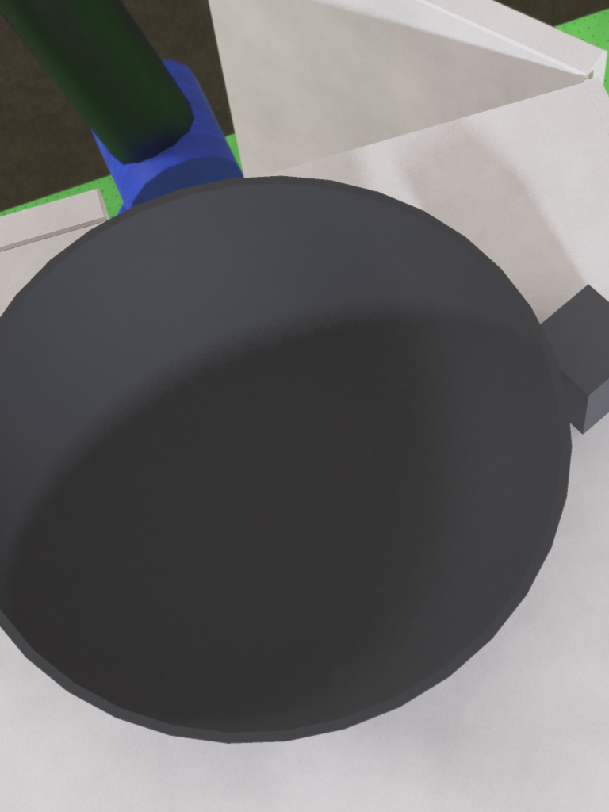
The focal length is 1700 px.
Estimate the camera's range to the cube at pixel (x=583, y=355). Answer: 52.4cm.
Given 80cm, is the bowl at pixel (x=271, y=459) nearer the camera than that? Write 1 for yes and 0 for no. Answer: 1
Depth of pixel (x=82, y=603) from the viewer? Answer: 51.0cm.
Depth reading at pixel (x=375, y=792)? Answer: 49.7cm.
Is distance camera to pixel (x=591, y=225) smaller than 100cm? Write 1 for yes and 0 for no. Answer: 1
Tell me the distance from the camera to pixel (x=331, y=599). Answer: 52.1cm.
